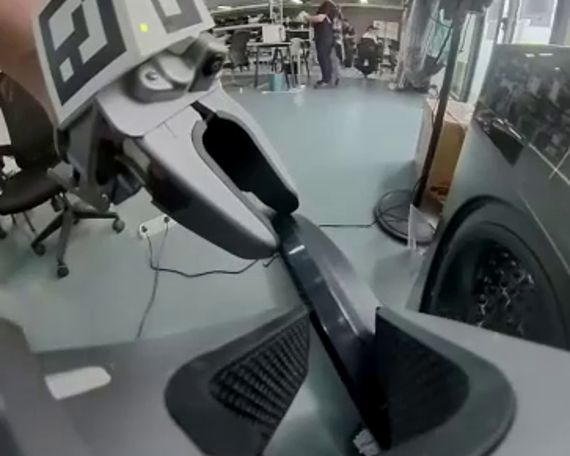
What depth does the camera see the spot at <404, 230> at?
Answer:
96.9 cm.
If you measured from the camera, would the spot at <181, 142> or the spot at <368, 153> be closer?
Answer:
The spot at <181, 142>.
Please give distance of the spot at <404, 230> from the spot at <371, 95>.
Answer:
The distance is about 259.5 cm.
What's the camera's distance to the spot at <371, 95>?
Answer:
Maybe 273.0 cm.
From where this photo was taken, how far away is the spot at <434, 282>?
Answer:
42.9 cm.
